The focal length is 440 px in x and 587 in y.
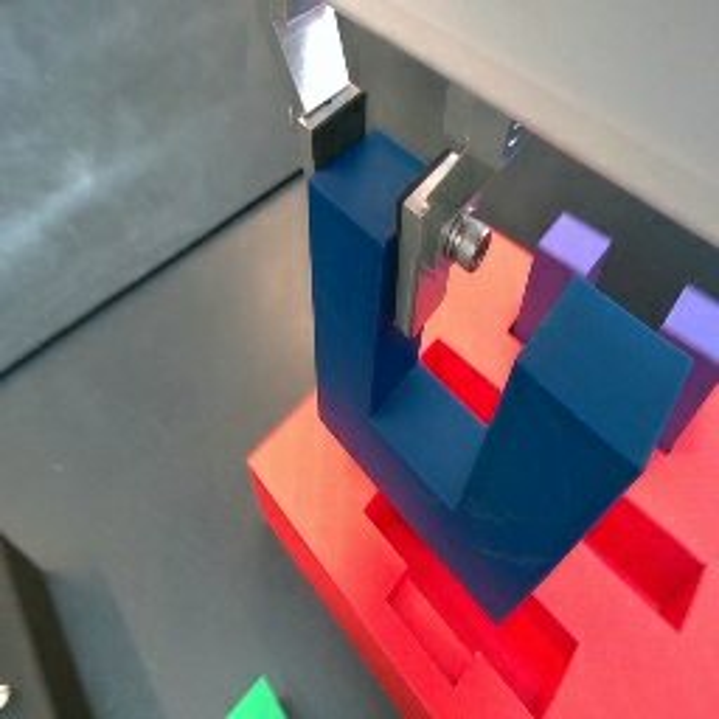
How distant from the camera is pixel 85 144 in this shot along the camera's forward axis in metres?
0.39

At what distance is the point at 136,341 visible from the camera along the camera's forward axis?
0.37 metres

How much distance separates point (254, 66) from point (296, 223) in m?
0.14

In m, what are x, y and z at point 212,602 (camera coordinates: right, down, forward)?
(-0.084, 0.110, 0.262)

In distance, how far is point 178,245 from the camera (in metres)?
0.42

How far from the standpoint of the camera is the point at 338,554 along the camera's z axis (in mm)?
219

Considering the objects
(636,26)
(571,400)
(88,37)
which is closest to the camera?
(636,26)

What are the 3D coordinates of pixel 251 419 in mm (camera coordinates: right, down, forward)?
(-75, 34, 327)

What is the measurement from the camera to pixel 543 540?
12.5 cm

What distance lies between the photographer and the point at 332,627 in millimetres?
253

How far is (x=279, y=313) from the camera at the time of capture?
382 millimetres

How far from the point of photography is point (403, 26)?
80 mm

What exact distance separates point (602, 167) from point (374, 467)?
0.460 ft

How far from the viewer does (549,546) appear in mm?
125

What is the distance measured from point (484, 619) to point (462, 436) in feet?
0.38

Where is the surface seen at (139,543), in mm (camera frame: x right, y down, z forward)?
(-138, 90, 282)

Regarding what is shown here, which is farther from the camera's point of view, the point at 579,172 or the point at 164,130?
the point at 164,130

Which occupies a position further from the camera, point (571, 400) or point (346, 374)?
point (346, 374)

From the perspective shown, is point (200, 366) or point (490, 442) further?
point (200, 366)

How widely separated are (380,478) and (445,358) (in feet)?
0.40

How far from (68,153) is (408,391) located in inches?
14.54

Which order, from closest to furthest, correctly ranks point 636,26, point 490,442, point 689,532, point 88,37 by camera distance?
1. point 636,26
2. point 490,442
3. point 689,532
4. point 88,37

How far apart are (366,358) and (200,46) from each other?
0.41 metres
